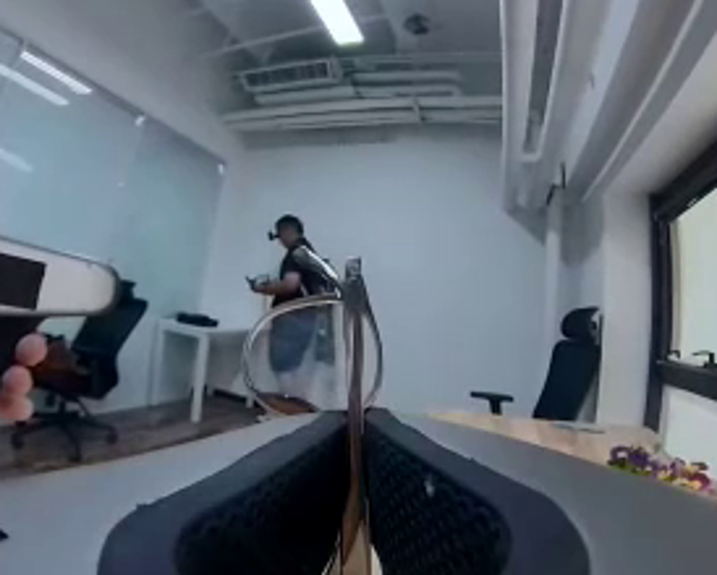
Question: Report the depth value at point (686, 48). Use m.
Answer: 0.808m

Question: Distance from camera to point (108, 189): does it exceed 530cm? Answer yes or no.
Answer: no

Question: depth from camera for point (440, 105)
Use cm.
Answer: 289.1cm

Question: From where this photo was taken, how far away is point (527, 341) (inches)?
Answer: 116.3in

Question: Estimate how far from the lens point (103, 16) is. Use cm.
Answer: 215.3cm

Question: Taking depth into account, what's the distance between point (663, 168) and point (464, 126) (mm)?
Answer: 2054mm

